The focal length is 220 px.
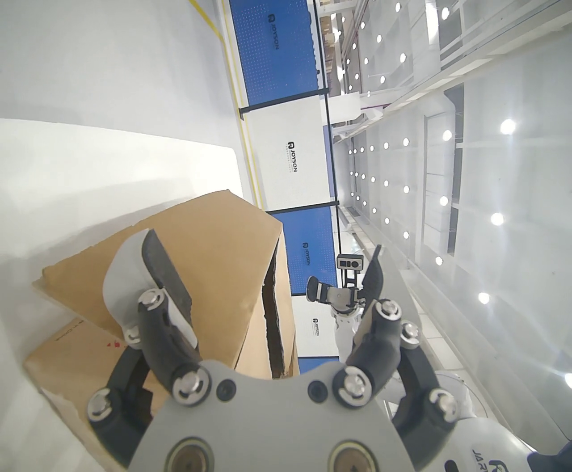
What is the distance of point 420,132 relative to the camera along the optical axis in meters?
5.378

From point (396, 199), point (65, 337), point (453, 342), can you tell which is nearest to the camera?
point (65, 337)

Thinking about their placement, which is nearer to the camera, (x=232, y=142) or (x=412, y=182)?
(x=232, y=142)

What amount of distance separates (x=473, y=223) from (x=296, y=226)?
4.345 m

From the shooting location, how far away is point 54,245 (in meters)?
0.167

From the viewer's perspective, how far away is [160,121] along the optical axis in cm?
122.9

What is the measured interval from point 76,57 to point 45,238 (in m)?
1.088

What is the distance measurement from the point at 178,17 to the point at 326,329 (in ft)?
14.401

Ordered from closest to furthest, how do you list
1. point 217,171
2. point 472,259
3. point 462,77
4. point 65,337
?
1. point 65,337
2. point 217,171
3. point 462,77
4. point 472,259

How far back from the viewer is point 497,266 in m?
4.172

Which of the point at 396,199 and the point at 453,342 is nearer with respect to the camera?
the point at 453,342

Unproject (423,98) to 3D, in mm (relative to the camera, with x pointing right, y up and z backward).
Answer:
(3725, 3510, -5033)

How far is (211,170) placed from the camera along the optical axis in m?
0.484

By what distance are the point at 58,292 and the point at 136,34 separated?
162.2 cm

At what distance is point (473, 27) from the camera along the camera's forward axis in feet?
10.068

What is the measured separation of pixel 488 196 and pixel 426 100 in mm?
2751

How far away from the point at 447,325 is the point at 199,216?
752.2 centimetres

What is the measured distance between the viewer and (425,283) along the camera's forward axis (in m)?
6.166

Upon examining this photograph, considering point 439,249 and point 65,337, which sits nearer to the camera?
point 65,337

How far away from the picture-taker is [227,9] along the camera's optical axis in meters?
2.361

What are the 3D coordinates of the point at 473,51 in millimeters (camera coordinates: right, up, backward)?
(3370, 3171, -3160)

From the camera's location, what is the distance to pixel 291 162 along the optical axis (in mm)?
2919

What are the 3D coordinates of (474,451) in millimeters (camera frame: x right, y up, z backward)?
(379, -399, -343)
